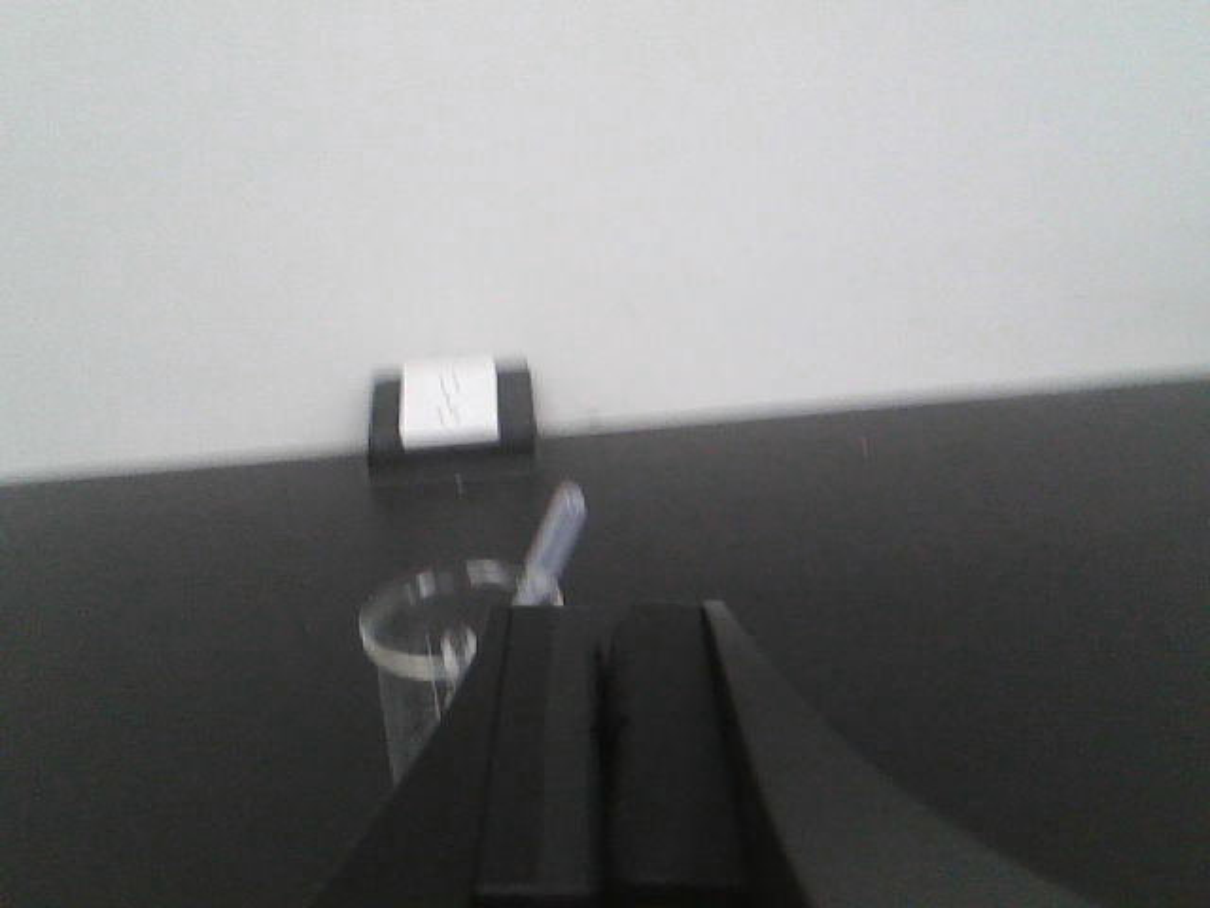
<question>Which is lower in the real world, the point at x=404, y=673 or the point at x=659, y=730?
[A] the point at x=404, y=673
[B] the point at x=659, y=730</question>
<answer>[A]</answer>
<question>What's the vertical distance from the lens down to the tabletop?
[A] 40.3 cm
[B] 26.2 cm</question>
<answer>[B]</answer>
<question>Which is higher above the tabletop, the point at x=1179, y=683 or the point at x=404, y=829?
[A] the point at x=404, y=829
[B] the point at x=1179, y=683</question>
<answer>[A]</answer>
